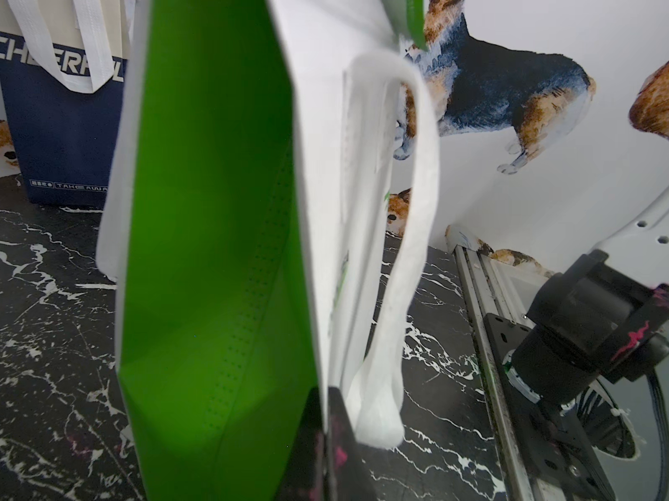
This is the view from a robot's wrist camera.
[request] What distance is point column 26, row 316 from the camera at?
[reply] Maybe 24.1 centimeters.
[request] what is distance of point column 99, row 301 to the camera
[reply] Around 27.2 centimeters.
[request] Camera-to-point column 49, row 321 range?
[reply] Roughly 24.4 centimeters from the viewpoint.
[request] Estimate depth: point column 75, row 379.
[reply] Approximately 21.5 centimeters.
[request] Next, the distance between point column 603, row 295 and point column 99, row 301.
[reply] That's roughly 46.1 centimeters.
